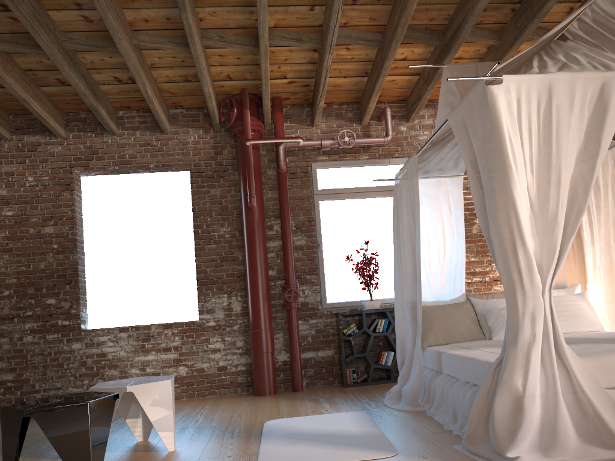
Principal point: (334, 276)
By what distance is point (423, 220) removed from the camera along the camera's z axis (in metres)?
5.15

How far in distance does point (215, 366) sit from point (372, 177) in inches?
115

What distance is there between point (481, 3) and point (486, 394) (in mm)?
3118

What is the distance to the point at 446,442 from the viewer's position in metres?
3.30

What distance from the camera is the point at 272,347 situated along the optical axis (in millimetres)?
5900

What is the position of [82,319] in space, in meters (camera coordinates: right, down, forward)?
(-2.85, 0.49, 6.01)

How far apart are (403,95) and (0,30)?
412cm

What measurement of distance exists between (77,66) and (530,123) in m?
4.13

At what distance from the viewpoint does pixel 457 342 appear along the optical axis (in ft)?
15.4

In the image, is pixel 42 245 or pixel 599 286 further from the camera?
pixel 42 245

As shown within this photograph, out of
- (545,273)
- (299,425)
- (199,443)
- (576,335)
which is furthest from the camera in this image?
(576,335)

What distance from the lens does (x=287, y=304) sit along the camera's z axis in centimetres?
593

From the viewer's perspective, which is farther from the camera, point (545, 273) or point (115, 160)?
point (115, 160)

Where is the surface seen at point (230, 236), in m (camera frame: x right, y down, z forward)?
(-1.20, -0.47, 6.19)

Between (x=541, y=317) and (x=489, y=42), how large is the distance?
135 inches

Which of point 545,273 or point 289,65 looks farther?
point 289,65

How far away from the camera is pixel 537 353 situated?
2791mm

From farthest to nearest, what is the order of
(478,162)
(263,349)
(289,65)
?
1. (263,349)
2. (289,65)
3. (478,162)

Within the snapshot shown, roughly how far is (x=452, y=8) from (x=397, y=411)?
356cm

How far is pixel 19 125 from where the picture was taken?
601cm

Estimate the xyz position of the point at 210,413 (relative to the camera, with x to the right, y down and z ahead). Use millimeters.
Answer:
(-1161, 1296, 5007)

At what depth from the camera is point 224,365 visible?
608 cm

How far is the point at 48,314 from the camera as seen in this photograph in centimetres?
591
